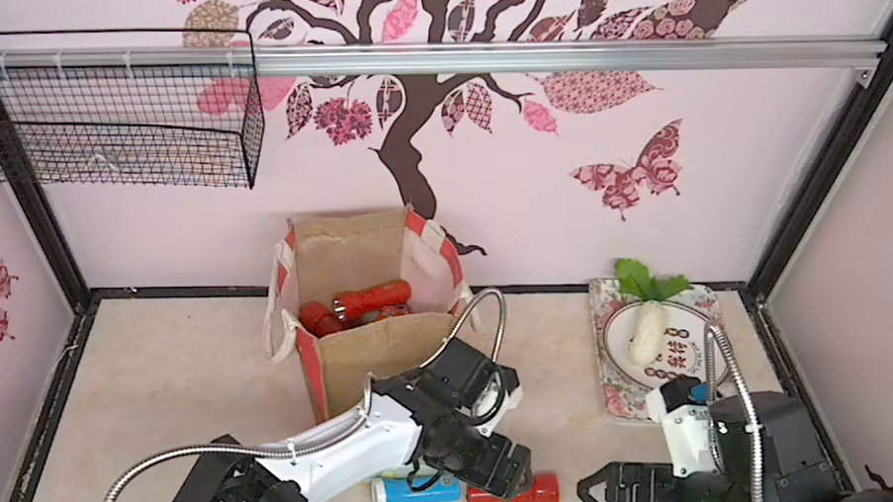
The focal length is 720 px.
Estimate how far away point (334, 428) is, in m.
0.621
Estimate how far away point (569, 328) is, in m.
1.182
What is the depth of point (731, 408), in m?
0.566
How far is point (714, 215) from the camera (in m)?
1.198
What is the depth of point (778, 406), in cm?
53.8
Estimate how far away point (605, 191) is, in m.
1.161
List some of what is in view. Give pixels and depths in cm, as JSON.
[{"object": "white radish toy green leaves", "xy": [653, 292], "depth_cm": 119.1}]
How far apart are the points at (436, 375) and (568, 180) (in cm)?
53.1
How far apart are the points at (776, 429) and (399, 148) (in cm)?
72.0
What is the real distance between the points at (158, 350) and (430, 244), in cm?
47.9
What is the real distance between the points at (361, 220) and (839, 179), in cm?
71.8
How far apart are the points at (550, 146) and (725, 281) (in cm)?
44.3
